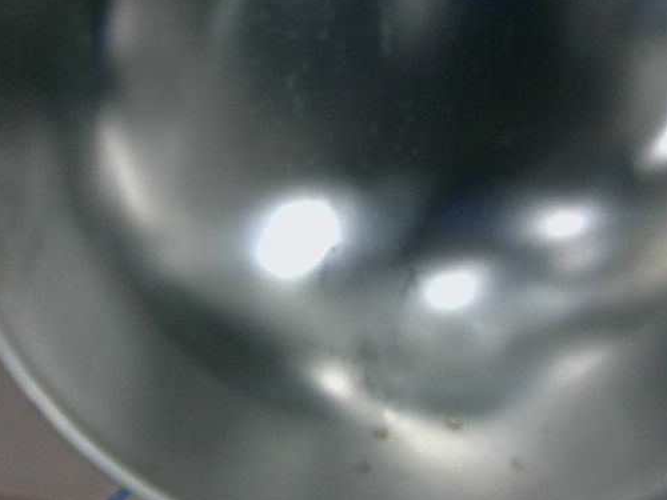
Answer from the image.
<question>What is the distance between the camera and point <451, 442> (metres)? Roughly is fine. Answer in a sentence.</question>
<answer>From where the picture was taken, point <451, 442> is about 0.14 metres away.</answer>
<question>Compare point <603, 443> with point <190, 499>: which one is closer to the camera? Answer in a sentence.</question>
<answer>In this photo, of point <603, 443> and point <190, 499>, the one closer to the camera is point <190, 499>.</answer>
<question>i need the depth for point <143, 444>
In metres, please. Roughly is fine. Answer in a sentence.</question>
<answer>The distance from the camera to point <143, 444> is 0.12 metres.</answer>
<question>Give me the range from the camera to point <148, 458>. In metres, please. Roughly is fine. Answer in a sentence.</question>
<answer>From the lens, point <148, 458> is about 0.12 metres away.</answer>
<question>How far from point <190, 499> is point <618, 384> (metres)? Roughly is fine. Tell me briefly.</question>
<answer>Straight-line distance, point <618, 384> to point <190, 499>: 0.10 metres.</answer>
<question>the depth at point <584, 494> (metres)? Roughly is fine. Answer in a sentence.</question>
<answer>Relative to the camera, point <584, 494> sits at a depth of 0.13 metres.</answer>
